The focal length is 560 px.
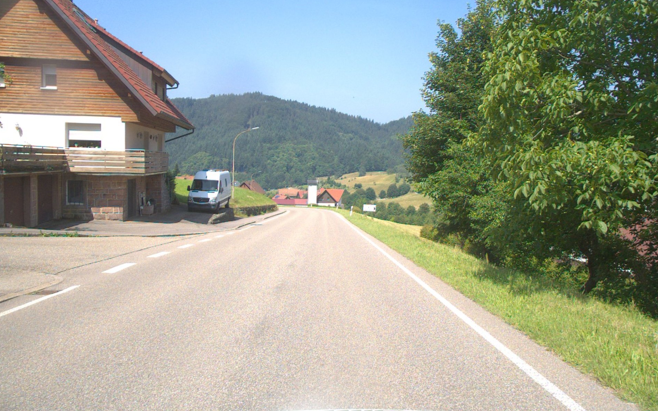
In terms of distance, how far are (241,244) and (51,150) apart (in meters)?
11.7

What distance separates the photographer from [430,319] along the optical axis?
7405mm

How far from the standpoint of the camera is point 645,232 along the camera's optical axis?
32.5 ft

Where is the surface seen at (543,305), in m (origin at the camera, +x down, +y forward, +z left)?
(1.40, 8.15, -3.14)

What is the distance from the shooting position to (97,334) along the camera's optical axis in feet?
21.1

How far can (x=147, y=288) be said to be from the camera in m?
9.58

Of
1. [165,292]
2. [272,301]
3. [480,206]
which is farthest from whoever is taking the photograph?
[480,206]

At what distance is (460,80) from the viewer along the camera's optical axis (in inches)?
872

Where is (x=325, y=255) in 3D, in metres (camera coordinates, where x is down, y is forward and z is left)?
(1.33, 15.61, 0.10)

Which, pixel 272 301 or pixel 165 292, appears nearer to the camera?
pixel 272 301

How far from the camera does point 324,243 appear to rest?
20.1 m

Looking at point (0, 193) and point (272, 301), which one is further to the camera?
point (0, 193)

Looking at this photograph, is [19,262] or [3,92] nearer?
[19,262]

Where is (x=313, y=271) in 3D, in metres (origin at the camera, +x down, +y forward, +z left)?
(1.37, 12.10, 0.34)

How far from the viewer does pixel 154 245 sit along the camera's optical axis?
17334 millimetres

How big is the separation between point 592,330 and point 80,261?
35.1 feet

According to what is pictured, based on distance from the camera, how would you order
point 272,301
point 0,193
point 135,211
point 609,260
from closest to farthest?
point 272,301 → point 609,260 → point 0,193 → point 135,211

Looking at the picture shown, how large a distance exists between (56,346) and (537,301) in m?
6.55

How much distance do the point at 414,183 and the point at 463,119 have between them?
3272 mm

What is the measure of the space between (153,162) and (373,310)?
87.5 feet

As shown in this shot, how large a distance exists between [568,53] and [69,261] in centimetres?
1105

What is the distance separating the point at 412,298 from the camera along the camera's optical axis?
29.5 ft

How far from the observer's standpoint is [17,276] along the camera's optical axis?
1031cm
